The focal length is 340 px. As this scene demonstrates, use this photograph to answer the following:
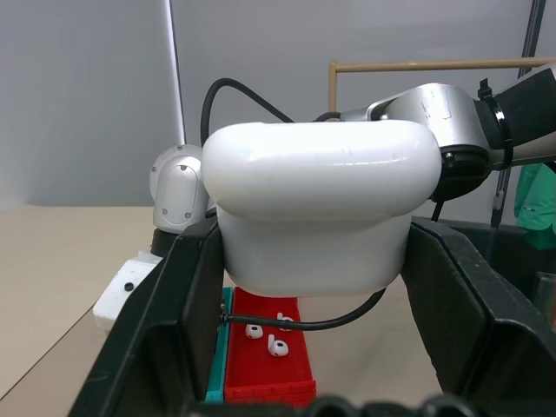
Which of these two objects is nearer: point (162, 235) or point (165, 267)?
point (165, 267)

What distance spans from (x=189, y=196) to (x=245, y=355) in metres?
0.15

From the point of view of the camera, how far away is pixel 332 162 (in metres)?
0.07

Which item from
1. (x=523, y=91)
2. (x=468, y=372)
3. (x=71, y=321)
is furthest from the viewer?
(x=71, y=321)

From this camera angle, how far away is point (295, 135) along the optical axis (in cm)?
7.4

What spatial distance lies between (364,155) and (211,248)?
4.2cm

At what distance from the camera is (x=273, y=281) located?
0.306 feet

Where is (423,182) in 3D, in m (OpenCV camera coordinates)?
(0.031, -0.006, 0.073)

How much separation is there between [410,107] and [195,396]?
240 mm

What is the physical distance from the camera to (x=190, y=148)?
30.2 centimetres

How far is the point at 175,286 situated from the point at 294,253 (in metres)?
0.03

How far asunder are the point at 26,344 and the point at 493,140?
461mm

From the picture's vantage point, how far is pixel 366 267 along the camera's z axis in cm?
9.0

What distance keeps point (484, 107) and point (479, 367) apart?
0.847 ft

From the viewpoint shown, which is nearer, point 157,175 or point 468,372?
point 468,372

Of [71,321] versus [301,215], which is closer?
[301,215]

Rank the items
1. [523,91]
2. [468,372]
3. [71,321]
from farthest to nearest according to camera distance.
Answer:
[71,321] > [523,91] > [468,372]

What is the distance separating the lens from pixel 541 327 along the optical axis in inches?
2.30

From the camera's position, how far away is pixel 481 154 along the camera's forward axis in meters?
0.24

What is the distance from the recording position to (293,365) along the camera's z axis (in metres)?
0.29

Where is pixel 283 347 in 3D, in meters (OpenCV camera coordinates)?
(0.005, 0.121, 0.299)

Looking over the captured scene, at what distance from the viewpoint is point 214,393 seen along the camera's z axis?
10.14 inches

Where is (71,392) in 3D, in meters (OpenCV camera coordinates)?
(-0.172, 0.152, 0.281)
